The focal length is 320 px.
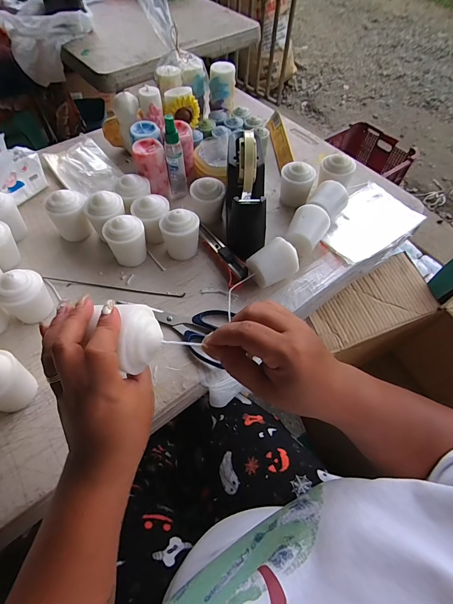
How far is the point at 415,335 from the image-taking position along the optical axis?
68.1 centimetres

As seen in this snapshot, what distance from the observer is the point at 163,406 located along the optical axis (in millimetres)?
378

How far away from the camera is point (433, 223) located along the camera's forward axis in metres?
1.696

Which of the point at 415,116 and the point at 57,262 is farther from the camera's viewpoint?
the point at 415,116

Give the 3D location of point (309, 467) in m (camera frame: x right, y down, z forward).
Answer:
(0.115, 0.231, 0.444)

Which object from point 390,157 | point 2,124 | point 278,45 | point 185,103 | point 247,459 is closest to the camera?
point 247,459

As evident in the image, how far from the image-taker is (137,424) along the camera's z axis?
250 mm

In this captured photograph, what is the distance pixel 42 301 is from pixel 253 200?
0.302 meters

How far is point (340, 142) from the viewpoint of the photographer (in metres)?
1.606

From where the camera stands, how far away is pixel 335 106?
7.526 ft

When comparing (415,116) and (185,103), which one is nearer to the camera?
(185,103)

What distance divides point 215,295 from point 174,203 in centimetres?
22.0

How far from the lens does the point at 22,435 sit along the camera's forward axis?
1.159ft

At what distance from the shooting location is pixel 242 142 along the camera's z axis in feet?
1.469

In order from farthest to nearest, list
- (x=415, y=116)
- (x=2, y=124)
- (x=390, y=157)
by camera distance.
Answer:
1. (x=415, y=116)
2. (x=390, y=157)
3. (x=2, y=124)

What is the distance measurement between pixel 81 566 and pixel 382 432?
26.0cm

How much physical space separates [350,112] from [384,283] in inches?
84.67

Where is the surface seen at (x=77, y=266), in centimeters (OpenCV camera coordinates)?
(-23.2, -5.5, 49.5)

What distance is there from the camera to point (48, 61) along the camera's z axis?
0.961 metres

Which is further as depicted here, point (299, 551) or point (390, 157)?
point (390, 157)

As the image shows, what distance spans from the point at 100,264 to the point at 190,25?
3.198 feet

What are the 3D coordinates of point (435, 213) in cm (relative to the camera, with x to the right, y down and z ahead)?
(113.9, -48.5, 173.7)

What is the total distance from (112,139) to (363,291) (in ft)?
1.864
